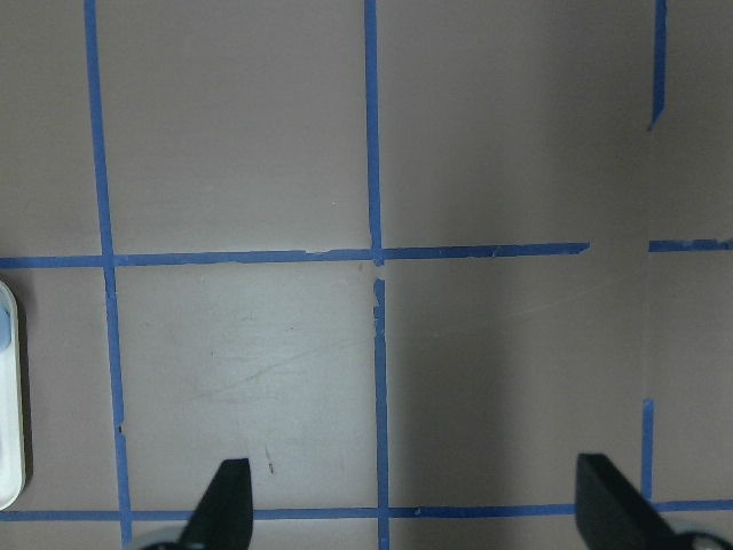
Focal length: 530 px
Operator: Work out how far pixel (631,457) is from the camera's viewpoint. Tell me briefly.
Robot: Pixel (631,457) sits 48.3 centimetres from the camera.
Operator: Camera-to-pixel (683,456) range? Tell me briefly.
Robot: Pixel (683,456) is at a depth of 48.2 centimetres.
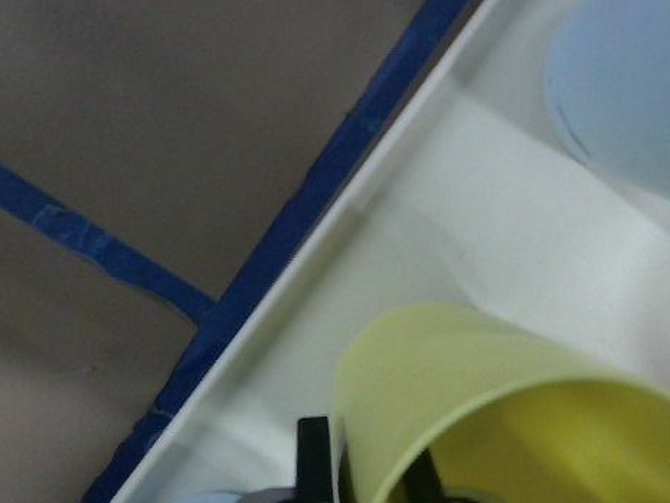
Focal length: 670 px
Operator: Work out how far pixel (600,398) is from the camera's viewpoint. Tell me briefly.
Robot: Pixel (600,398) sits 15.6 centimetres from the camera.
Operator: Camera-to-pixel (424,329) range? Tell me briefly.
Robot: Pixel (424,329) is at a depth of 17.4 centimetres.
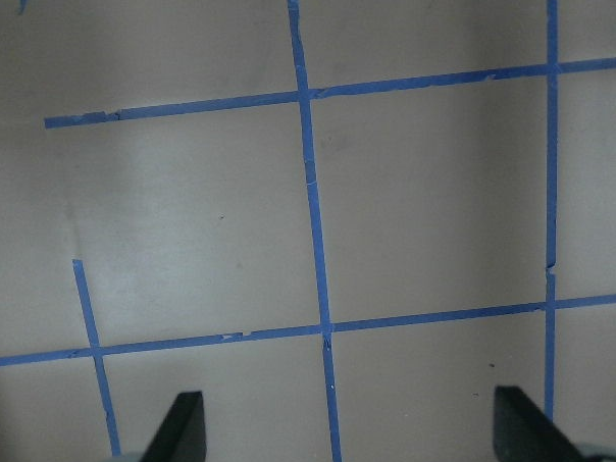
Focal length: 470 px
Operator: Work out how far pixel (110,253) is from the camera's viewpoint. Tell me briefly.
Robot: Pixel (110,253) sits 48.4 centimetres from the camera.
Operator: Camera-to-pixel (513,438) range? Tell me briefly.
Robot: Pixel (513,438) is at a depth of 13.0 centimetres.
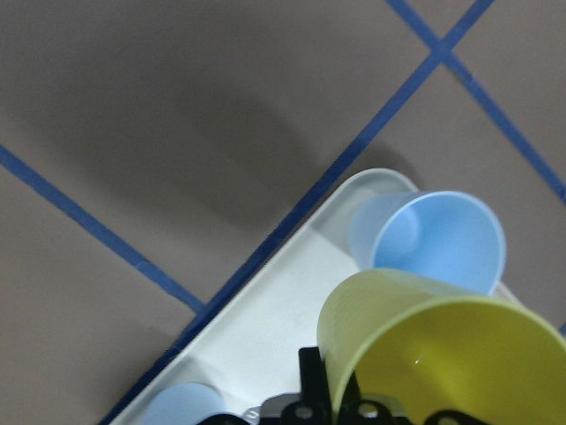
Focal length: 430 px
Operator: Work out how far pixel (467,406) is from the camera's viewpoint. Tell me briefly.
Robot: Pixel (467,406) sits 17.0 centimetres from the camera.
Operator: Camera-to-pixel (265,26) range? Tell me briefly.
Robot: Pixel (265,26) is at a depth of 28.0 centimetres.
